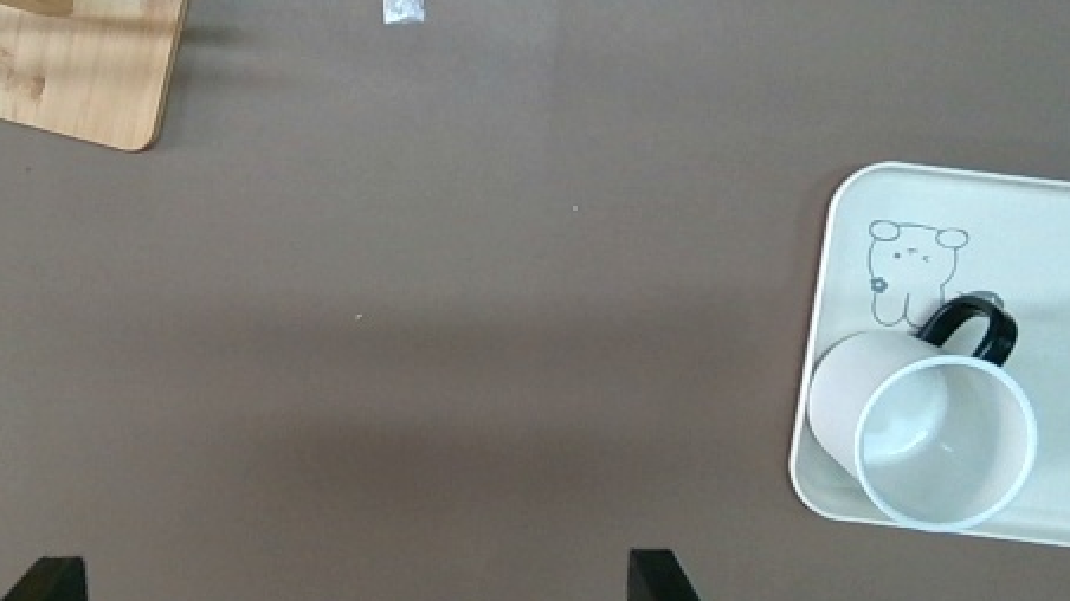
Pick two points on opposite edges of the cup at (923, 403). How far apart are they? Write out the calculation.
Actual size ~ 10.7 cm
Endpoints: (897, 332), (969, 525)
Apparent size = sqrt((969 - 897)**2 + (525 - 332)**2) = 206 px
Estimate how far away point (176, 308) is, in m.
0.565
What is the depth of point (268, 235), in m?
0.558
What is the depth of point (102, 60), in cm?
54.5
